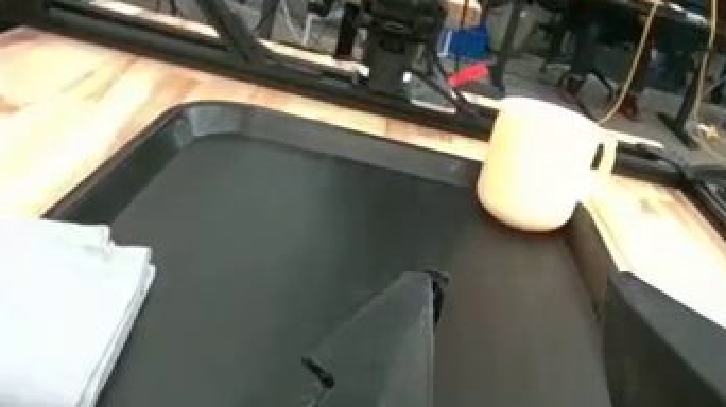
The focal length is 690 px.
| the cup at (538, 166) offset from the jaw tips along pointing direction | 43.1 centimetres |
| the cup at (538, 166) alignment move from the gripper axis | right by 4.5 centimetres, then down by 11.7 centimetres |
